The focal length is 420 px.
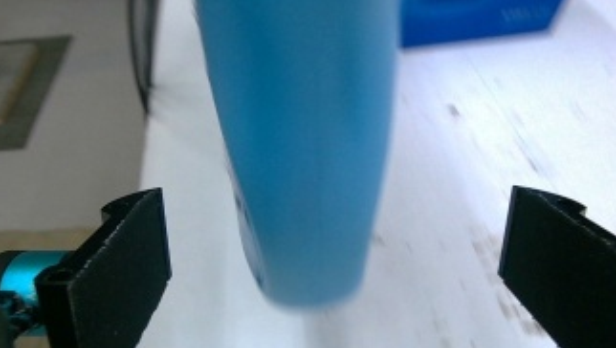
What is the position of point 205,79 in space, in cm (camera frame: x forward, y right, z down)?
(39.0, -9.7, -8.9)

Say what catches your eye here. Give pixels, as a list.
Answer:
- blue bottle (297, 117)

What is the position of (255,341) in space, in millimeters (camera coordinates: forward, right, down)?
(238, -31, 97)

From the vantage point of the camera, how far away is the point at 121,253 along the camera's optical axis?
0.07m

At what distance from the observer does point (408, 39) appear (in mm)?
398

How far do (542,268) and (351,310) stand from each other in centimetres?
17.7

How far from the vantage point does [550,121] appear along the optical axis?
345mm

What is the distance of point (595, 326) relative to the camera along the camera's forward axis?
71mm

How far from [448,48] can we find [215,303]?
31.9 centimetres

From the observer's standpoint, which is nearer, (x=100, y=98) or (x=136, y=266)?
(x=136, y=266)

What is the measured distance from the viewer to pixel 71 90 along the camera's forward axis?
1500 mm

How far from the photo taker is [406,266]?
0.874 feet

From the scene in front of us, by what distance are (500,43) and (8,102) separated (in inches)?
64.32

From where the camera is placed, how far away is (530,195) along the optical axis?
0.290ft

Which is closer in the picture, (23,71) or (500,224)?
(500,224)

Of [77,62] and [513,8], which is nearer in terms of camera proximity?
[513,8]

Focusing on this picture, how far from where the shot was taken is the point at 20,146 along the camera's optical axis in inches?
52.06

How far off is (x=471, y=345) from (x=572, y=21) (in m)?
0.36
